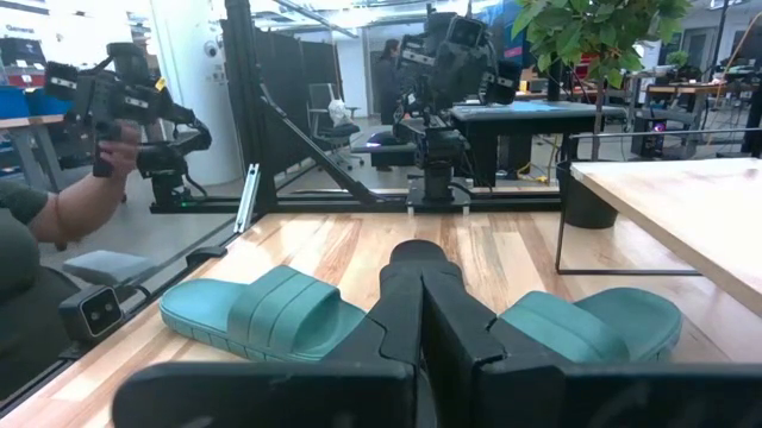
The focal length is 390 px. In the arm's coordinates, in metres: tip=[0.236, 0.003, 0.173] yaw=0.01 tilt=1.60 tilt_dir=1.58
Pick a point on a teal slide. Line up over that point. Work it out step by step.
Teal slide: pixel (279, 319)
Where the gripper would land: below the picture
Error right in the picture ~ -0.109 m
Error up in the picture ~ 0.214 m
Picture right, in the arm's axes = (cos(yaw), sin(yaw)) = (cos(0.01), sin(0.01)) = (1.000, 0.010)
Picture up, in the arm's axes = (-sin(yaw), cos(yaw)) = (-0.010, 1.000)
Move = error right * picture right + error up * picture up = -0.109 * (1.000, 0.010) + 0.214 * (-0.010, 1.000) = (-0.111, 0.213) m
Goal = tip + move = (0.236, 0.003) + (-0.111, 0.213) = (0.125, 0.216) m
Length of the move = sqrt((-0.111)**2 + 0.213**2) = 0.240 m
Lined up before the move (within 0.02 m)? 0.240 >= 0.02, so no
